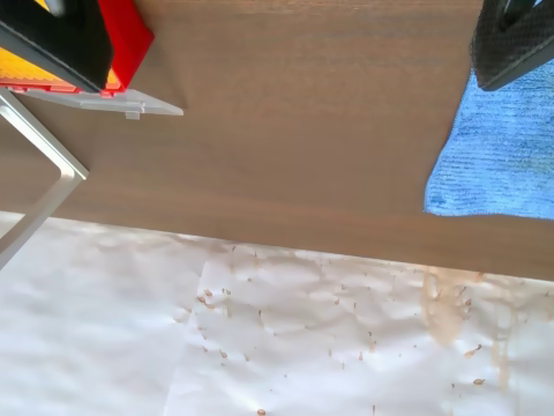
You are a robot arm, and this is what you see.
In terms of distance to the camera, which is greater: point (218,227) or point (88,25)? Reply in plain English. Between point (88,25) and point (218,227), the one that lies farther from the camera is point (218,227).
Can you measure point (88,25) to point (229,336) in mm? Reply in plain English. The real-world distance between point (88,25) and point (229,336) is approximately 561 millimetres.
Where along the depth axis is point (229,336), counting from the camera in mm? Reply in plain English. Relative to the camera, point (229,336) sits at a depth of 589 millimetres.
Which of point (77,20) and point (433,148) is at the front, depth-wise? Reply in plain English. When point (77,20) and point (433,148) are compared by distance to the camera, the closer is point (77,20).
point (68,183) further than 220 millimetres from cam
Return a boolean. True
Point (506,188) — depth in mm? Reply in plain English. The scene depth at point (506,188) is 375 millimetres.
